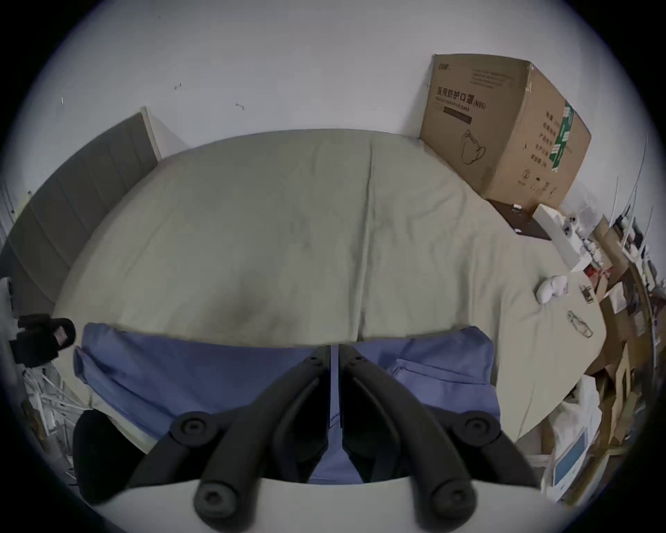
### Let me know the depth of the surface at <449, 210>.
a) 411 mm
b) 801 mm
a

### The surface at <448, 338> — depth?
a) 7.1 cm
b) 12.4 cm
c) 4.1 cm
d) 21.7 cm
d

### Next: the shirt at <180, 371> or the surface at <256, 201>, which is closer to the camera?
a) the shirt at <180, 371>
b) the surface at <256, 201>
a

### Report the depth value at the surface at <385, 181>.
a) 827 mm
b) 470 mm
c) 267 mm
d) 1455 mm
b

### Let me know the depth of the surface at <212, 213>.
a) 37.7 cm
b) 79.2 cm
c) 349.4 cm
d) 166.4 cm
a

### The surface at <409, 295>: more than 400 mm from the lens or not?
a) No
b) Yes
a

